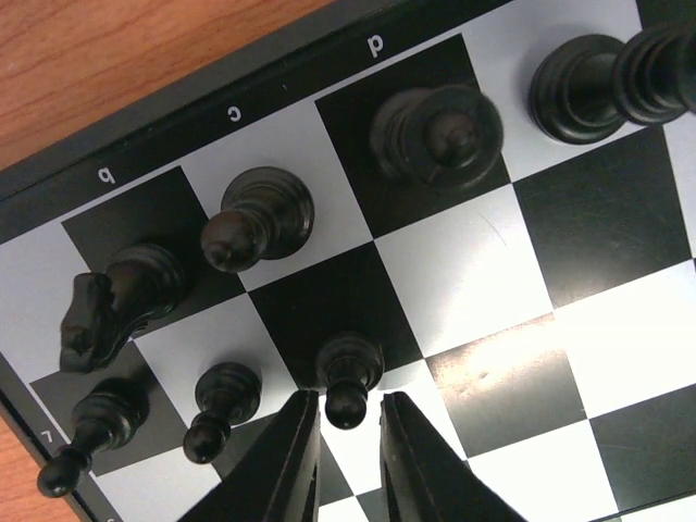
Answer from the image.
What's the length of the vector from the spot at pixel (216, 417) to the knight at (109, 309)?
[A] 1.8 cm [B] 3.3 cm
Answer:
[B] 3.3 cm
Q: distance between the spot at pixel (551, 375) and the bishop at (256, 223)?
[A] 3.0 cm [B] 8.1 cm [C] 13.1 cm [D] 5.0 cm
Answer:
[B] 8.1 cm
what depth is the knight at (109, 309) at
[A] 30.0 cm [B] 15.0 cm [C] 7.5 cm [D] 3.8 cm
Answer:
[C] 7.5 cm
What is the depth value of the bishop at (256, 223)?
[A] 6.5 cm [B] 10.3 cm [C] 16.3 cm
Answer:
[A] 6.5 cm
am i right that the spot at pixel (186, 331) is further from camera than the spot at pixel (598, 58)
[A] No [B] Yes
Answer:
[B] Yes
How far into the scene is the spot at pixel (551, 375), counting from the camera?
[A] 6.0 cm [B] 17.4 cm [C] 10.2 cm
Answer:
[C] 10.2 cm
What's the distance from my viewpoint to the upright pawn at (348, 371)?
[A] 4.7 cm [B] 8.9 cm
Answer:
[B] 8.9 cm
